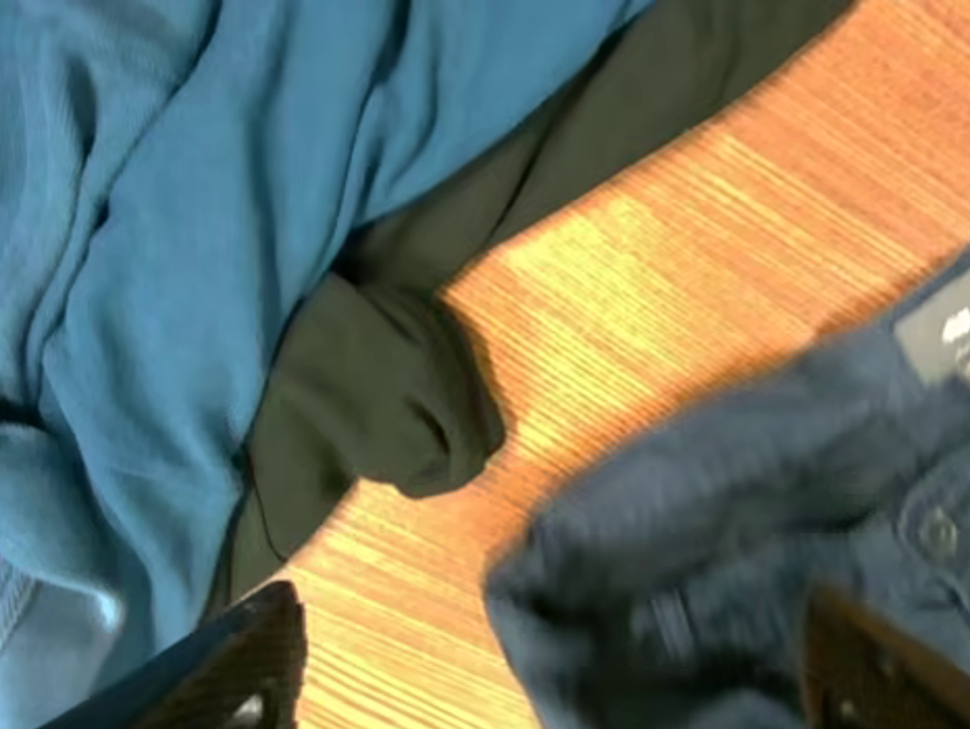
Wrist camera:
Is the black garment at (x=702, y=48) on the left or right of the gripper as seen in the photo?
Horizontally, the black garment at (x=702, y=48) is offset from the gripper to the right.
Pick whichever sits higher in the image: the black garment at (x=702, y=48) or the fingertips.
The black garment at (x=702, y=48) is higher in the image.
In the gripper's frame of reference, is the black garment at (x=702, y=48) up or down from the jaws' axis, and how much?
Viewed through the wrist-mounted camera, the black garment at (x=702, y=48) is displaced vertically from the gripper's boresight by 2.8 inches up.
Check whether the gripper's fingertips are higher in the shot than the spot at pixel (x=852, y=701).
Yes.
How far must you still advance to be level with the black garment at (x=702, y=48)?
Looking down the gripper's axis, the fingertips are behind the black garment at (x=702, y=48) by 6.3 inches.
